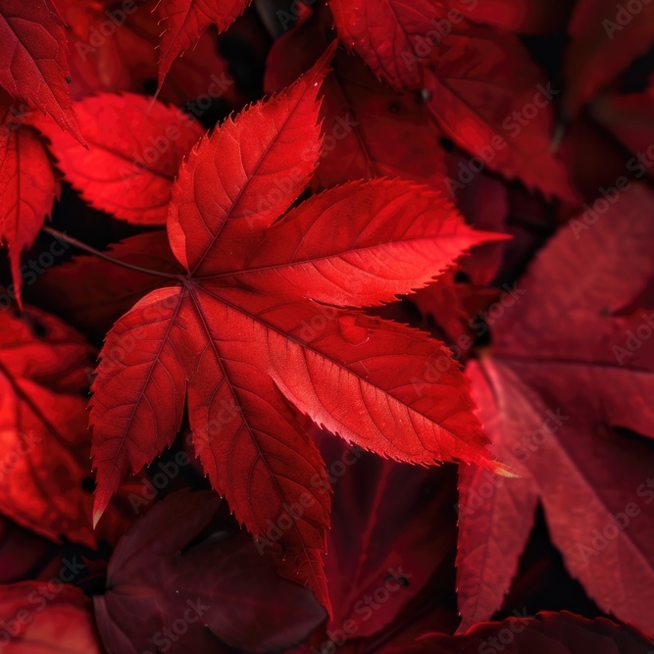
The leaf stem at <107, 256> appears at a camera distance of 14 cm.
